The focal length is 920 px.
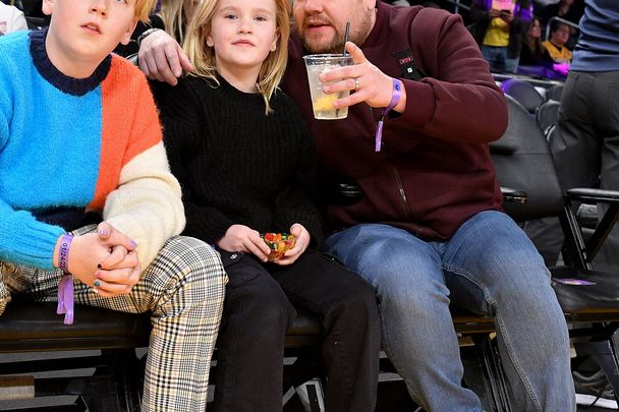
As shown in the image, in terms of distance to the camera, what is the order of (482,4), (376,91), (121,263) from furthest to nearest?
1. (482,4)
2. (376,91)
3. (121,263)

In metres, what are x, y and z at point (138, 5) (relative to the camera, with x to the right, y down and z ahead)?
(-0.37, -0.43, 1.98)

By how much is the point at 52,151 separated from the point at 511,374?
114 cm

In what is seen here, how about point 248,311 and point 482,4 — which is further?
point 482,4

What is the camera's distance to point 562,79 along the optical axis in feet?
32.4

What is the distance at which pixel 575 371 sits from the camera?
336cm

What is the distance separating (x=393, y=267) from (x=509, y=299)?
27 centimetres

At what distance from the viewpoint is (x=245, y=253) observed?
2.02 meters

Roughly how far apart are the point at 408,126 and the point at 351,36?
14.2 inches

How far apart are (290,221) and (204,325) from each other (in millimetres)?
484

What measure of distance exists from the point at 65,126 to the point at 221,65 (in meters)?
0.48

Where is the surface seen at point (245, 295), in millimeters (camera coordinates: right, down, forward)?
(-127, 180, 1841)

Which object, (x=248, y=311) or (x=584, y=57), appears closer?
(x=248, y=311)

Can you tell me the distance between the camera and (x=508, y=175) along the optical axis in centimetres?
292

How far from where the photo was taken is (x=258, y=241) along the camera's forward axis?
6.61ft

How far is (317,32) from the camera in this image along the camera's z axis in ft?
7.74

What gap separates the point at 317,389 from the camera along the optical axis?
8.62 ft

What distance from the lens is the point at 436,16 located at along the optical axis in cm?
245

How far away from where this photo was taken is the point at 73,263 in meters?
1.65

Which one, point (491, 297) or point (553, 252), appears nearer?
point (491, 297)

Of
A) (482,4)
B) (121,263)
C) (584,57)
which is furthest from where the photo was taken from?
(482,4)

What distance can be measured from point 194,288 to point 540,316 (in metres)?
0.78

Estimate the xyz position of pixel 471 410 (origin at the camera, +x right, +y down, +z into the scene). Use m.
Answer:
(0.35, 0.45, 2.05)
